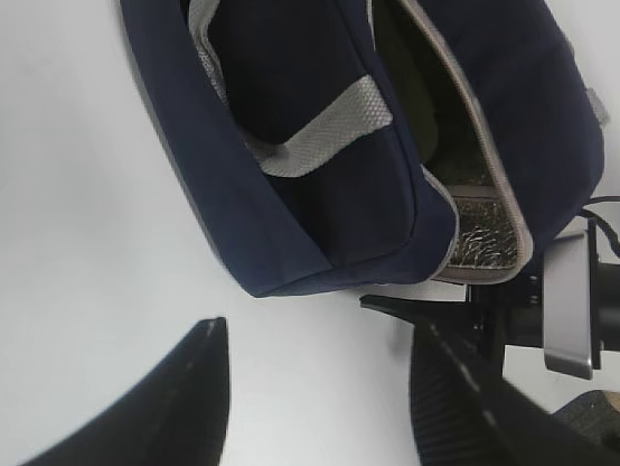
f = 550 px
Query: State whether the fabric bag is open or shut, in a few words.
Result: It is open
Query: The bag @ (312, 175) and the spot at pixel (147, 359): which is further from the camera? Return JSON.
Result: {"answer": "spot at pixel (147, 359)"}
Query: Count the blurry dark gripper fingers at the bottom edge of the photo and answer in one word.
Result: Two
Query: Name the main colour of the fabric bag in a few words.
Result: Navy blue
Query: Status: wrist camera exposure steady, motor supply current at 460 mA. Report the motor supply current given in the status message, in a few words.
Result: 460 mA
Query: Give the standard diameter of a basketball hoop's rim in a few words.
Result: 18 inches (about 46 cm)
